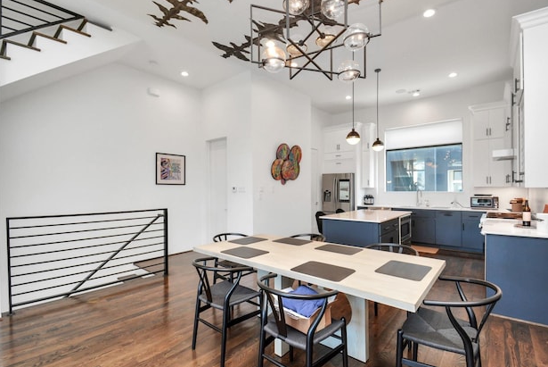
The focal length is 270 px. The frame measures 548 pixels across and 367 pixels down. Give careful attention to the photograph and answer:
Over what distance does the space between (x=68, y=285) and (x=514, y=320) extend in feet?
17.8

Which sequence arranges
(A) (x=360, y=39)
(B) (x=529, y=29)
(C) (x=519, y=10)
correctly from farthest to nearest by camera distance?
(C) (x=519, y=10) → (B) (x=529, y=29) → (A) (x=360, y=39)

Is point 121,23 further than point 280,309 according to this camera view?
Yes

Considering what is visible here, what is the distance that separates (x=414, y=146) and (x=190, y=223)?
5314 millimetres

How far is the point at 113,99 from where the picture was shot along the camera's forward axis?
14.7 ft

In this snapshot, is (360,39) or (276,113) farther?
(276,113)

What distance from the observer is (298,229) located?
18.7ft

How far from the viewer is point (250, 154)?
4.74 m

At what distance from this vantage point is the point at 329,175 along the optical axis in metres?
6.94

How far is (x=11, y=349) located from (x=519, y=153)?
18.0ft

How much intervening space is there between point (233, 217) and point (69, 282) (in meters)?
2.59

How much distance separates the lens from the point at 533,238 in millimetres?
2554

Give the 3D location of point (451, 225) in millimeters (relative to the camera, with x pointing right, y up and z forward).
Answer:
(3481, -823, 5362)

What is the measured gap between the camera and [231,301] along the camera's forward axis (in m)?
2.07

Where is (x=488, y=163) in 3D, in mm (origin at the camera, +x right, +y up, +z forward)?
(4007, 365, 5104)

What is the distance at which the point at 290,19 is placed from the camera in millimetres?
3110

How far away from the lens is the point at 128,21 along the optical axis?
350 cm

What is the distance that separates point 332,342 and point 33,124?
452cm

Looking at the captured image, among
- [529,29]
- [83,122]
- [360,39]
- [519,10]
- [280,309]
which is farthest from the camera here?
[83,122]

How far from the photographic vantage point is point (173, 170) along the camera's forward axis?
526 centimetres

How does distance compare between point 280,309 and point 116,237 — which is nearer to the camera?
point 280,309

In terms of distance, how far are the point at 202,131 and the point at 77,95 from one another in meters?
2.18

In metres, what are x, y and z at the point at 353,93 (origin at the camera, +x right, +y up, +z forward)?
(1.70, 1.93, 5.88)
